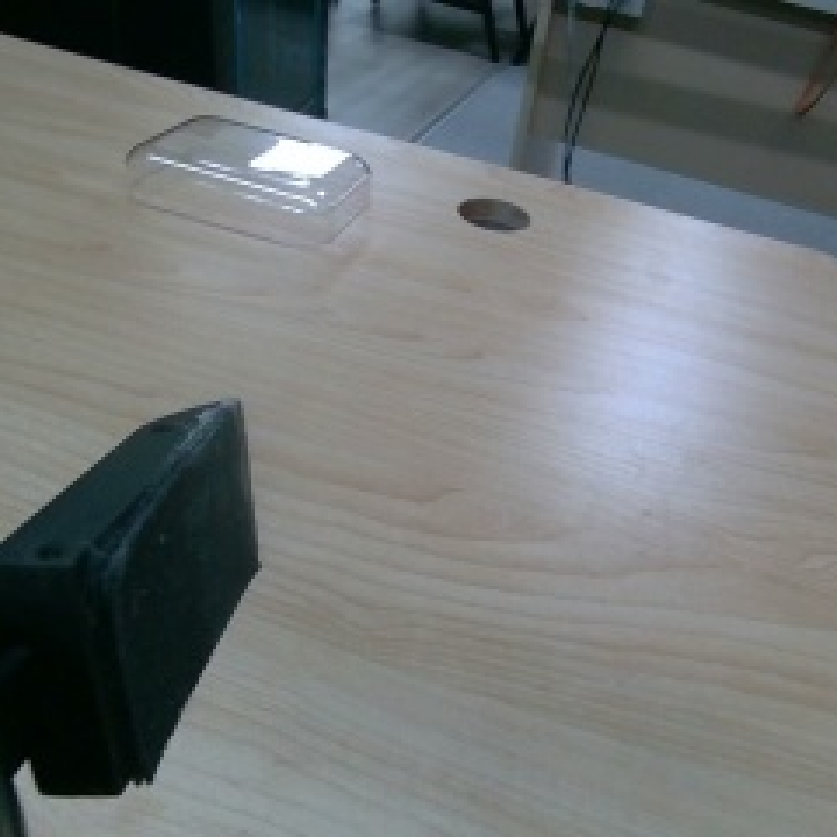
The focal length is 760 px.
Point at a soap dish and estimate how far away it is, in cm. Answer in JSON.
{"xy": [270, 183], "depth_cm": 43.1}
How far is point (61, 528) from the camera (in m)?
0.067
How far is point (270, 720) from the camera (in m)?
0.221
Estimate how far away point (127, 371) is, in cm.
32.6
